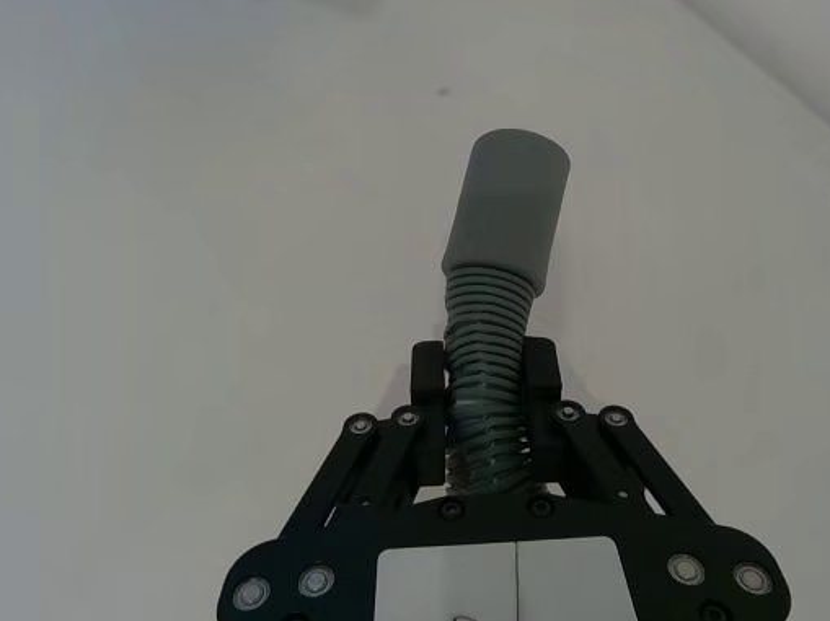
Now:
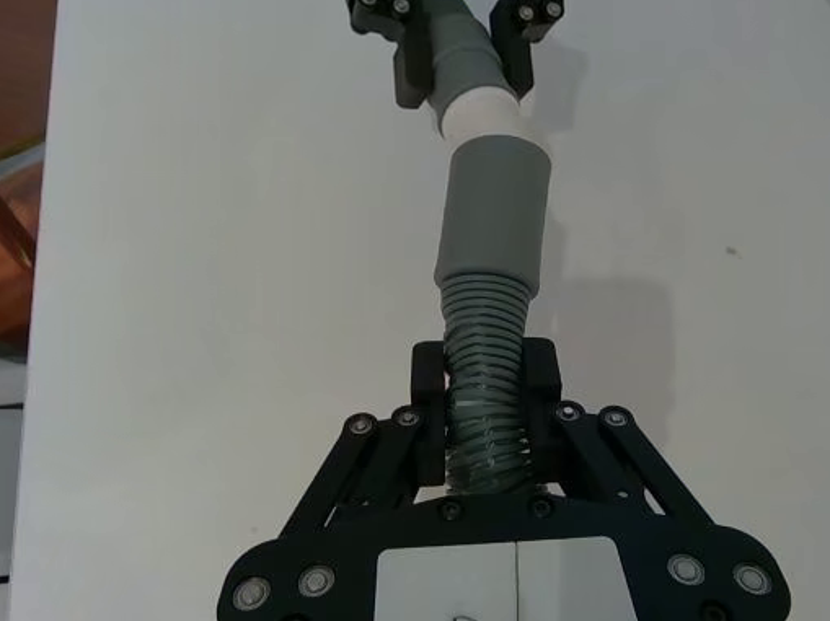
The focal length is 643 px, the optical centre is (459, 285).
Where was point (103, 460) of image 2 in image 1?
out of view
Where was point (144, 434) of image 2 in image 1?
out of view
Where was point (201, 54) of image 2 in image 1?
out of view
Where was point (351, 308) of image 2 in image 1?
[25, 276]
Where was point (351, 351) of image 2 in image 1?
[37, 321]
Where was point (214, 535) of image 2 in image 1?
out of view
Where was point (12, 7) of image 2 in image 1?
out of view
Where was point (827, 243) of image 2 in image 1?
[530, 55]
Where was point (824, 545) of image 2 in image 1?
[600, 334]
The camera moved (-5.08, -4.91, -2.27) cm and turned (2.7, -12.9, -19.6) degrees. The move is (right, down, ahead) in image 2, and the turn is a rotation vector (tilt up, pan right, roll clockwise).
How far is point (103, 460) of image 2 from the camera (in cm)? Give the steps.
Match in image 1: out of view, so can't triangulate
Estimated depth ≈ 25.2 cm
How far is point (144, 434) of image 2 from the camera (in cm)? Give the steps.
Match in image 1: out of view, so can't triangulate
Estimated depth ≈ 26.0 cm
